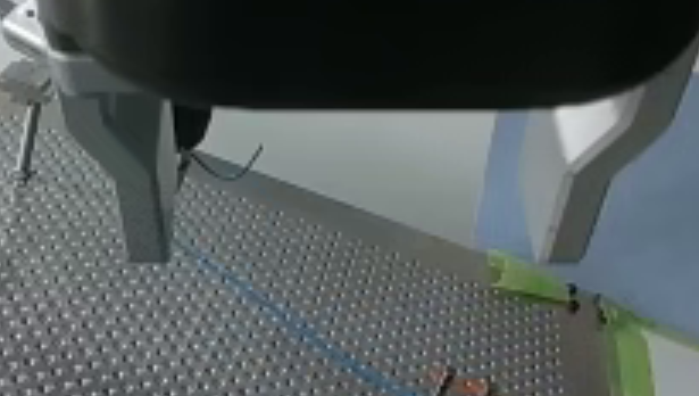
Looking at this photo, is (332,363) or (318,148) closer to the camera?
(332,363)

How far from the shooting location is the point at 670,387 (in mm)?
972

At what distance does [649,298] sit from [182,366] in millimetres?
566

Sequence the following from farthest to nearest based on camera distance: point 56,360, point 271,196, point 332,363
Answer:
point 271,196 > point 332,363 > point 56,360

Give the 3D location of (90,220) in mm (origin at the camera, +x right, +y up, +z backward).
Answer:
(-226, -19, -893)

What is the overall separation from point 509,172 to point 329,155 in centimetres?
35.9

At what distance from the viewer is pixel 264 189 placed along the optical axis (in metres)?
1.04

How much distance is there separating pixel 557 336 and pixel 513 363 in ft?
0.26

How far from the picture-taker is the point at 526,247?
1136mm

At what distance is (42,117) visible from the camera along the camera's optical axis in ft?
3.35

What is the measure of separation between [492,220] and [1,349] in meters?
0.61

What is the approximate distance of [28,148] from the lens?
0.91 m

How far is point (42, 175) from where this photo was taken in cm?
92.8

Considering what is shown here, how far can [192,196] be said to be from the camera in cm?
98.4

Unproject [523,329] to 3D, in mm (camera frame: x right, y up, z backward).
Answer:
(160, -121, -970)

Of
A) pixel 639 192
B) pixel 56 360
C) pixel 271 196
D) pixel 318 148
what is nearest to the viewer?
pixel 56 360

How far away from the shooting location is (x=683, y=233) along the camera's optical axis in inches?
47.51

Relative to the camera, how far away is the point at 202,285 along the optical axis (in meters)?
0.87

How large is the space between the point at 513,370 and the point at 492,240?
0.26 m

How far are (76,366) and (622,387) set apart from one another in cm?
48.6

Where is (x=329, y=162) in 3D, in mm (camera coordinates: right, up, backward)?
(-30, 53, -1526)

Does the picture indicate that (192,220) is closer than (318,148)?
Yes
